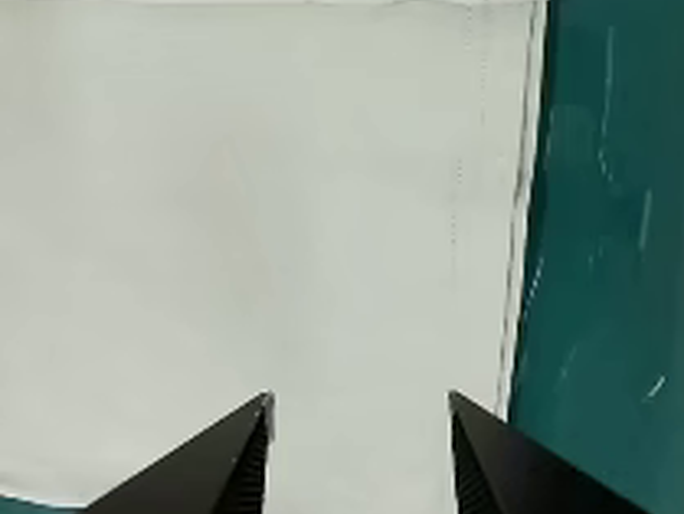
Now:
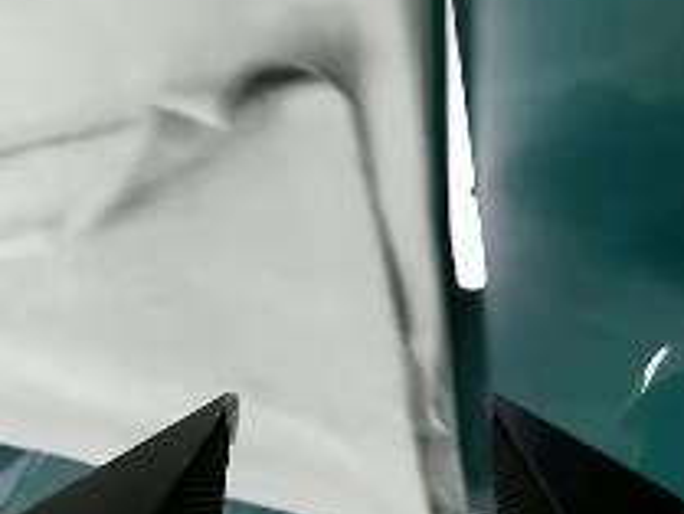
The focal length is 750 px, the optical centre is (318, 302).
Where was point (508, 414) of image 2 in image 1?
on the gripper
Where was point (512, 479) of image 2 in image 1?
on the gripper
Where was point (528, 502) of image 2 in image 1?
on the gripper
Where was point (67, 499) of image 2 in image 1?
on the gripper
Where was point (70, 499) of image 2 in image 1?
on the gripper
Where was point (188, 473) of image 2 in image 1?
on the gripper
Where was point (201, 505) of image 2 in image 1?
on the gripper
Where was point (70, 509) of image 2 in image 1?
on the gripper
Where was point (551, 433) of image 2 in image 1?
on the gripper
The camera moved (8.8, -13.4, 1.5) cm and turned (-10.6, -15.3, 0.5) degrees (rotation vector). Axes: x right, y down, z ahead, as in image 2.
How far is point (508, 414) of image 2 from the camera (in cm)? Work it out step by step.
In image 1: it moves with the camera, so can't triangulate
Depth by eye ≈ 15.4 cm
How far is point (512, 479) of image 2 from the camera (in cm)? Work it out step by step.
In image 1: it moves with the camera, so can't triangulate
Depth by eye ≈ 14.9 cm
